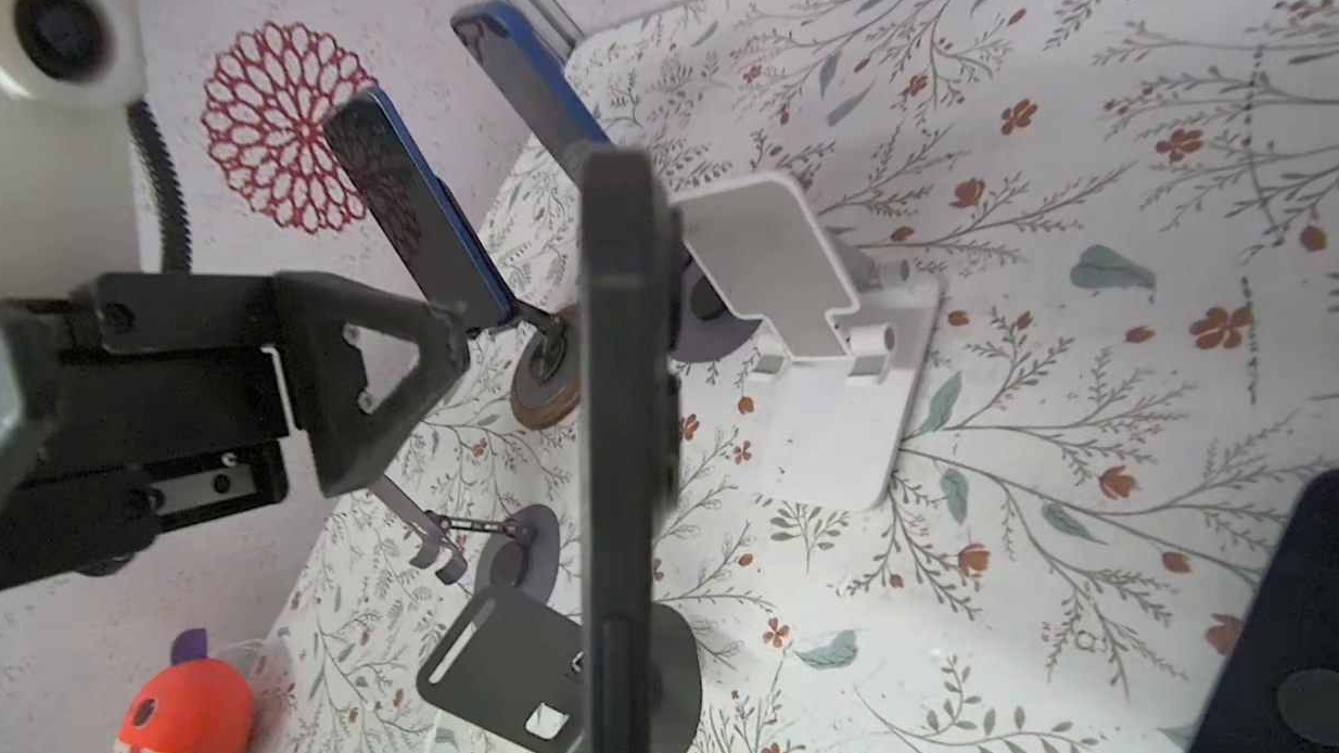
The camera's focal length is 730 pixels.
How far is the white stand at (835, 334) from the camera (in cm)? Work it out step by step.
True size ≈ 13.1 cm
Edges: (784, 175), (886, 490)
Size in pixels = sqrt((886 - 784)^2 + (490 - 175)^2) = 331 px
Depth = focal length * true size / size in pixels = 730 * 13.1 / 331 = 28.9 cm
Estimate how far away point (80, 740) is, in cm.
69.0
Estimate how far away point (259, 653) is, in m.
0.690
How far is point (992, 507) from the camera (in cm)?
27.9
